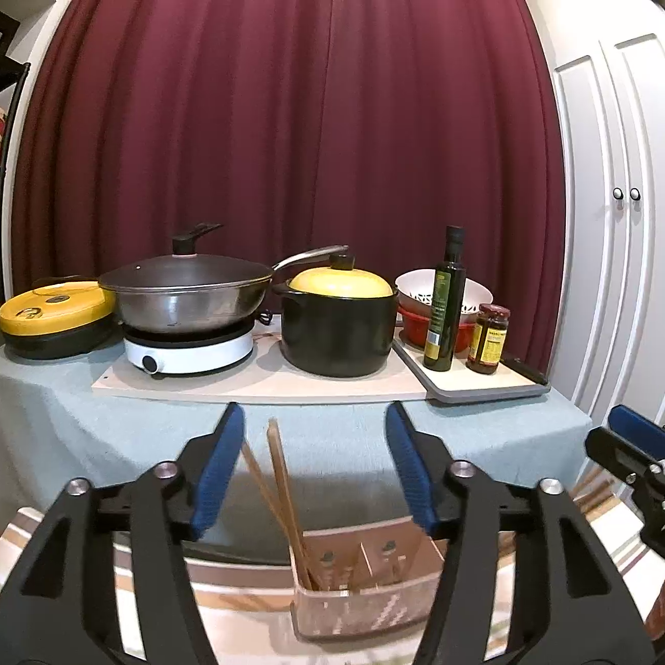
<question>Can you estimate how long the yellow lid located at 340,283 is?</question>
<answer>0.149 metres.</answer>
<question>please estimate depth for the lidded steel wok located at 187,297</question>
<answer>0.426 metres.</answer>
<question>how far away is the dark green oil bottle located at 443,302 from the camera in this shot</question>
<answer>0.527 metres.</answer>
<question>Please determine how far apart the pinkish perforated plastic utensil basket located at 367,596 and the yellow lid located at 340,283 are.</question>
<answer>0.446 metres.</answer>
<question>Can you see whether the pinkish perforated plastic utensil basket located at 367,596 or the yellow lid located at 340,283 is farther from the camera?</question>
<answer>The yellow lid.</answer>
